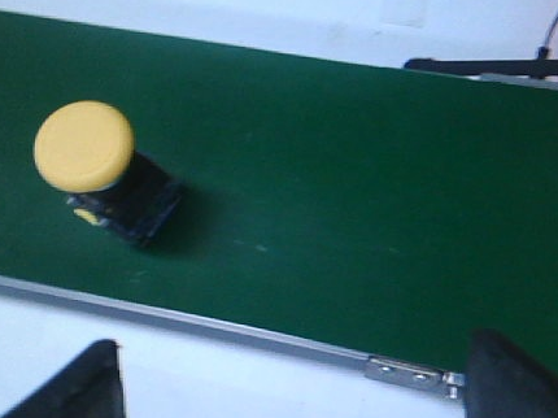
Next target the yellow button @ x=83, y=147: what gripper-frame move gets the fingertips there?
Left 8.2 cm, then up 0.8 cm, then forward 13.5 cm.
